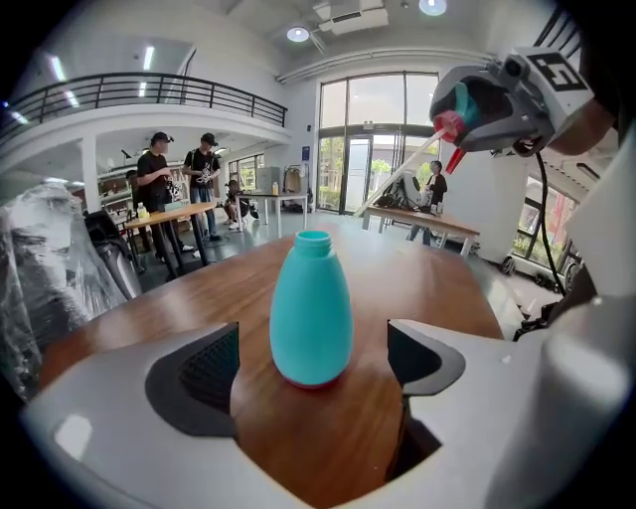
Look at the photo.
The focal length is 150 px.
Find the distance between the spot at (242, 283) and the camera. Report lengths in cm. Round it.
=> 26
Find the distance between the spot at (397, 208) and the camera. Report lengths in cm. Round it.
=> 137
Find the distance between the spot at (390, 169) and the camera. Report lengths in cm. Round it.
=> 343
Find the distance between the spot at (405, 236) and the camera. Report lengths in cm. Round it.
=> 302
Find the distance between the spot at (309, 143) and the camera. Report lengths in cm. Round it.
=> 398
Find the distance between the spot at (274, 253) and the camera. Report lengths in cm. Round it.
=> 39
